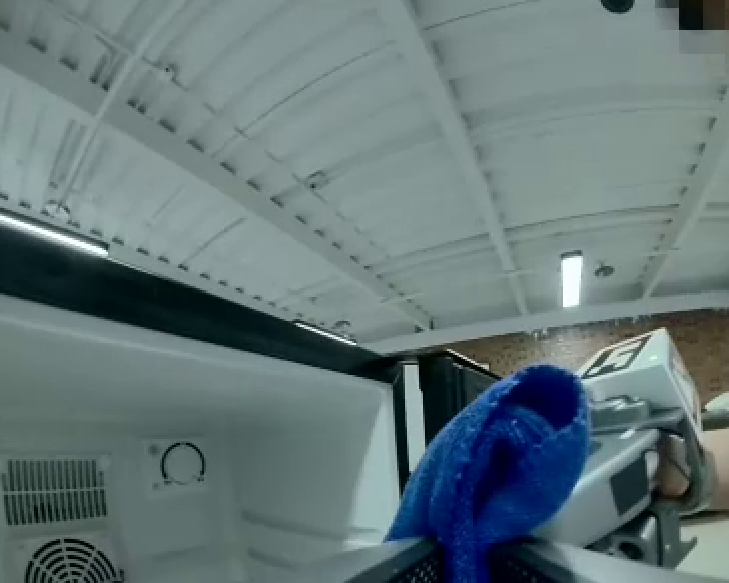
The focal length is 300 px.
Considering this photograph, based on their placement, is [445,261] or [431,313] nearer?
[445,261]

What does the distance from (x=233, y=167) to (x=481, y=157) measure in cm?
169.1

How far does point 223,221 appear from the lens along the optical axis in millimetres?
2747

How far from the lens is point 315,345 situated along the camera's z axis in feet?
0.563

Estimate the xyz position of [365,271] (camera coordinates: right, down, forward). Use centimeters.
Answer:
(0.9, -22.0, 347.0)

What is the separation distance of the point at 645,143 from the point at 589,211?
30.38 inches

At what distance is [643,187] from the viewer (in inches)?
70.23

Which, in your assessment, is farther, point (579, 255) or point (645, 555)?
point (579, 255)

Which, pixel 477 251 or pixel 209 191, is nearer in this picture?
pixel 209 191

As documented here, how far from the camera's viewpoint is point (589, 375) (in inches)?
6.73

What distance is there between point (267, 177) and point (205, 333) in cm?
245.9

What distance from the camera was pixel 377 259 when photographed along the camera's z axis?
3.278 m

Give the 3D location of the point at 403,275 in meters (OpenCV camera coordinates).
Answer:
(0.433, -0.188, 3.513)

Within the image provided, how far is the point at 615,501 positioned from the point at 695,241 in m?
3.647

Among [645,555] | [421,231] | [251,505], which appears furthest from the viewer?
[421,231]

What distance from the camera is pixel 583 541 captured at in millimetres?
67

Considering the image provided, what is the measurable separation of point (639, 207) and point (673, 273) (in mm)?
1358

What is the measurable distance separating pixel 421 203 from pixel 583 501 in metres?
2.567

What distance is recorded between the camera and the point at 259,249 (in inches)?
123.36

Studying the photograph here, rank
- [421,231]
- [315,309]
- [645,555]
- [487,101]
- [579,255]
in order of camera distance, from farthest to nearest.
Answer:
1. [315,309]
2. [421,231]
3. [579,255]
4. [487,101]
5. [645,555]

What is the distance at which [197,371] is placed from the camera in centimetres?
13.2

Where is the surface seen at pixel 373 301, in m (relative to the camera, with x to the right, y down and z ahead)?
(0.115, 0.129, 4.110)

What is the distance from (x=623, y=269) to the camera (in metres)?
2.710
